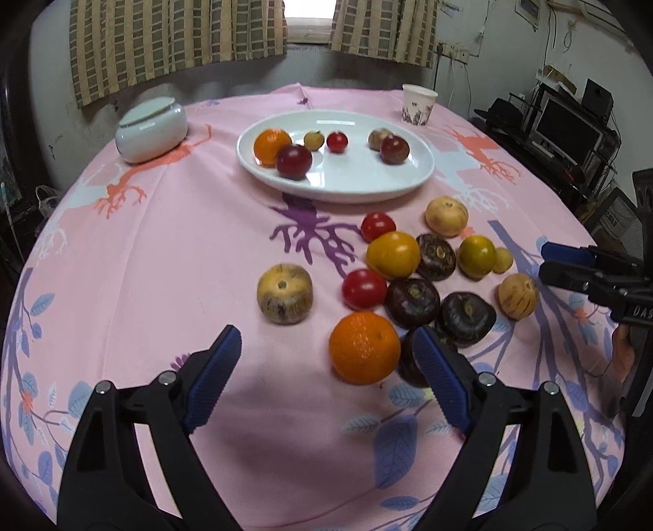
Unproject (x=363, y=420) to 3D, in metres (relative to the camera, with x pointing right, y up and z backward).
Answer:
(0.023, -0.099, -0.130)

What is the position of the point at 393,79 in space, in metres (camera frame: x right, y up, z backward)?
(0.310, 0.835, -0.914)

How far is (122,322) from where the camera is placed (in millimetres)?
148

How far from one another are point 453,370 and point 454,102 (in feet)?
4.749

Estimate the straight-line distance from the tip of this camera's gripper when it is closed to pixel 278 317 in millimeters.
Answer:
41

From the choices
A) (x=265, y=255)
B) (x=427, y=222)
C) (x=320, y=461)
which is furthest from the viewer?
(x=427, y=222)

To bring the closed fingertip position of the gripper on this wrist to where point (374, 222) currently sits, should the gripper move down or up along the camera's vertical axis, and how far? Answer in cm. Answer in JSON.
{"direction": "up", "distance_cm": 6.6}

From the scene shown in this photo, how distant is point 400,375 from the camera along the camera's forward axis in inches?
5.93

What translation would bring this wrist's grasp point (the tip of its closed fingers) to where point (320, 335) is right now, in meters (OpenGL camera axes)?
(-0.004, -0.018, -0.037)

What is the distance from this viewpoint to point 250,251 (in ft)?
0.681

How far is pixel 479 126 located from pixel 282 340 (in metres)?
1.537

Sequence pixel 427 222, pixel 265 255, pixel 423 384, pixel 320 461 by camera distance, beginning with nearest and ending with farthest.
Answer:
pixel 320 461, pixel 423 384, pixel 265 255, pixel 427 222

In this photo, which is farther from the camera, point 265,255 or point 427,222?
point 427,222

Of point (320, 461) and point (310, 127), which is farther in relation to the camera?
point (310, 127)

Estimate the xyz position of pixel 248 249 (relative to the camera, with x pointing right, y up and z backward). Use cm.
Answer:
(-6.7, 0.9, -20.9)

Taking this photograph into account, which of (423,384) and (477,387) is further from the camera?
(423,384)

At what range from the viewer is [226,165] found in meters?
0.294

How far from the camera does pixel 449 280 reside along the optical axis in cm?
20.3

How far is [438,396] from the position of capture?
0.262 ft

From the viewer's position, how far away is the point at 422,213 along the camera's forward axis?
0.855 feet

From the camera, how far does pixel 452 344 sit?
14.7 centimetres

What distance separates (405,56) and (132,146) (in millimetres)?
964

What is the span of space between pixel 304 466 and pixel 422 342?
100 millimetres

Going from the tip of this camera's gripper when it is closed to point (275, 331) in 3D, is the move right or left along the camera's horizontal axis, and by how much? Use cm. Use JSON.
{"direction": "left", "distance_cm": 3.5}

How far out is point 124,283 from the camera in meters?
0.170

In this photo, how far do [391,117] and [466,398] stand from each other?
1.720ft

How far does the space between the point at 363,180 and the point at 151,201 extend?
0.257 m
